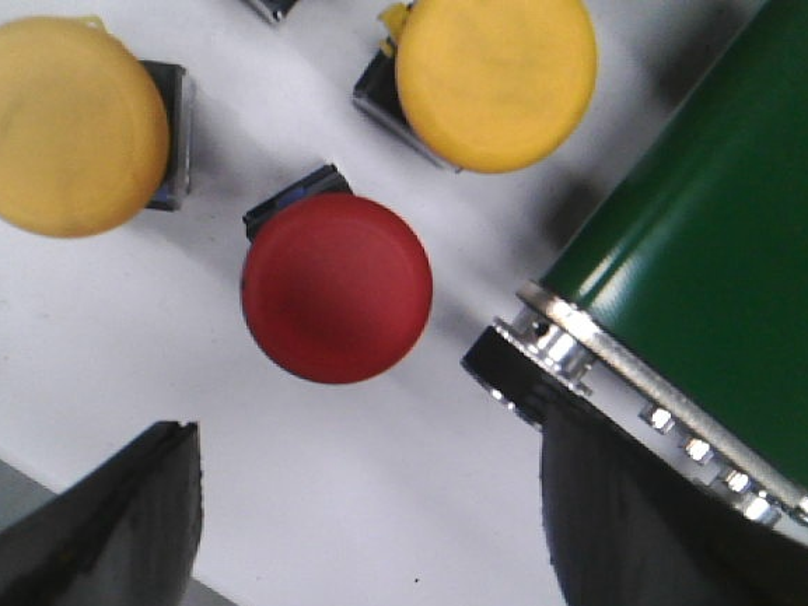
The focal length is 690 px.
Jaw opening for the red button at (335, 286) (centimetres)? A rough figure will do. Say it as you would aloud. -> four centimetres
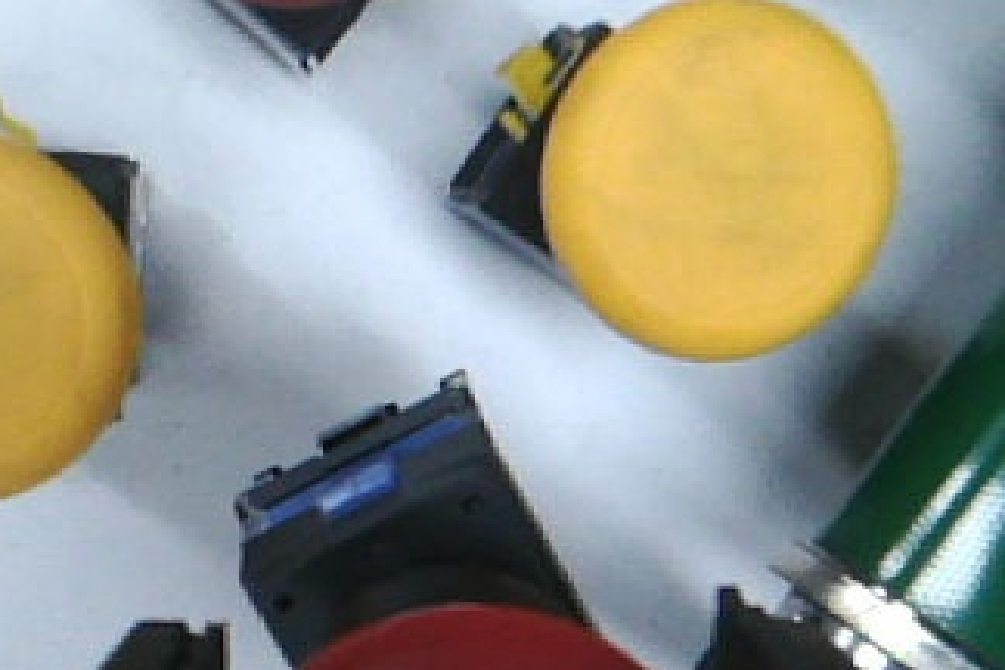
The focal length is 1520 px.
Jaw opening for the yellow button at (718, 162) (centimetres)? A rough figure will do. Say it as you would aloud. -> four centimetres
